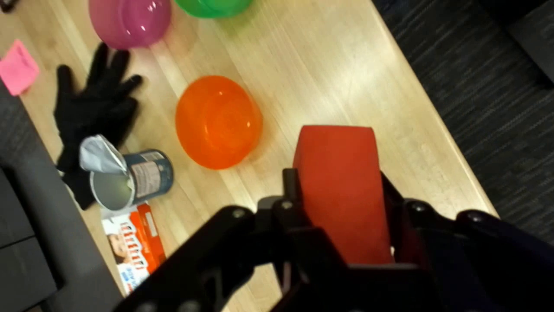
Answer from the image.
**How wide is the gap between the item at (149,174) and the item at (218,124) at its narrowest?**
5.9 cm

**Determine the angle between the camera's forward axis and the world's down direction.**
23°

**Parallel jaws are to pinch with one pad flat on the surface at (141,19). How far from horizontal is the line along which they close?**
87°

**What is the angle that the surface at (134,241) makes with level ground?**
7°

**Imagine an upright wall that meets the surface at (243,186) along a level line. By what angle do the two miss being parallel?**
90°

